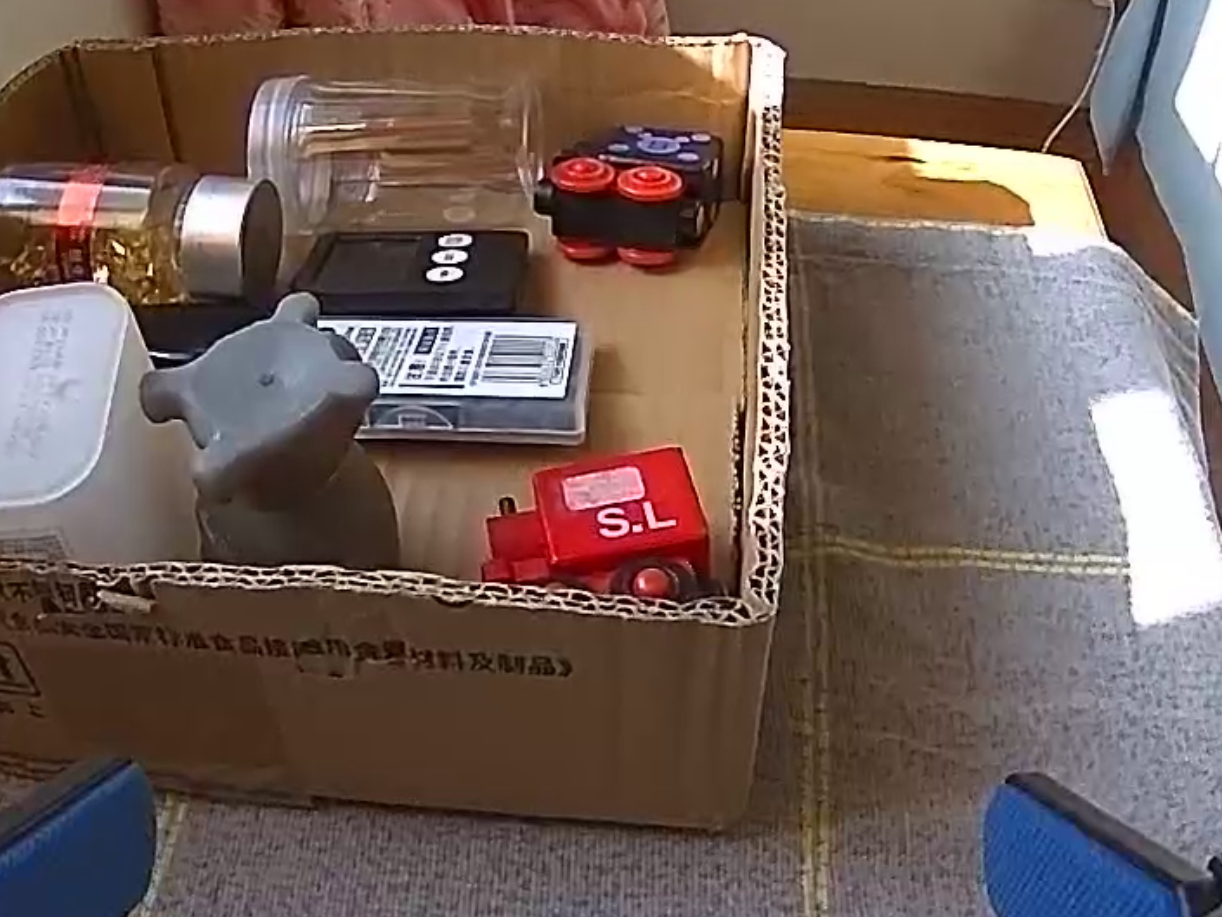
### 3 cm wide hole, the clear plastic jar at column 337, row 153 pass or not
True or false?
false

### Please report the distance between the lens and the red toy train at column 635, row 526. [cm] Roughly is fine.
approx. 29 cm

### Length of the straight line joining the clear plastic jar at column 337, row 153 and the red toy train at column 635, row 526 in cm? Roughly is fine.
approx. 18 cm

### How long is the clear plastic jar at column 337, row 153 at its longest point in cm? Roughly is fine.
approx. 9 cm

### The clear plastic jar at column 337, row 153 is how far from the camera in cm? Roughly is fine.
approx. 40 cm

